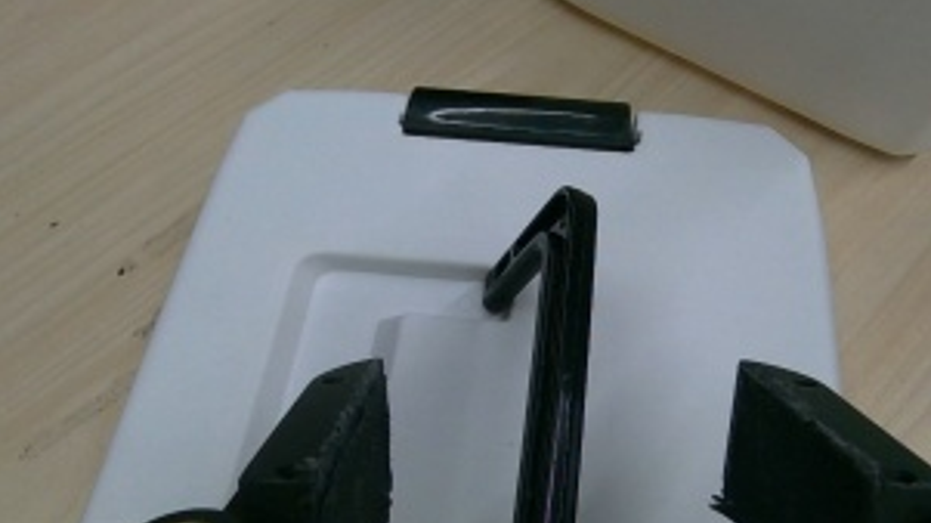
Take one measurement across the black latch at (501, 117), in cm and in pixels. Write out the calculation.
Physical size ≈ 6.8 cm
Opposite edges: (407, 110), (635, 128)
Size in pixels = √((635 - 407)² + (128 - 110)²) = 229 px
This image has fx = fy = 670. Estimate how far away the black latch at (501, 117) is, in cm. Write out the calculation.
Distance = focal length × physical size / size in pixels = 670 × 6.8 / 229 = 19.9 cm
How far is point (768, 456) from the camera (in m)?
0.091
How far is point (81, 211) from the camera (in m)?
0.227
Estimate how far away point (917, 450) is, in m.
0.185
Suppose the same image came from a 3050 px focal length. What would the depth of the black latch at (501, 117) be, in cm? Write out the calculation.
Distance = focal length × physical size / size in pixels = 3050 × 6.8 / 229 = 90.6 cm
